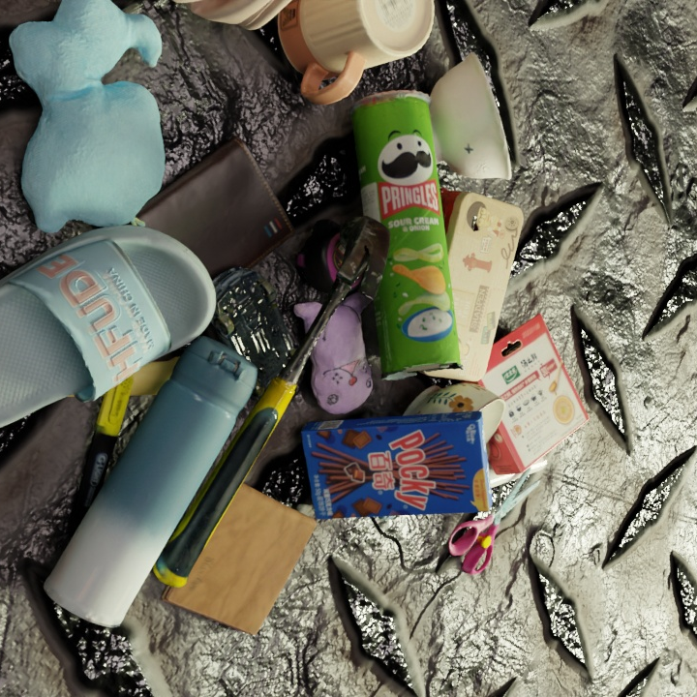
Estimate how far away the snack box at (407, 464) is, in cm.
77.2
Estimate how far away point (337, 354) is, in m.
0.763
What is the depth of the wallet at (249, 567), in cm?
75.6
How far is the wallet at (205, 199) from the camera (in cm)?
70.6
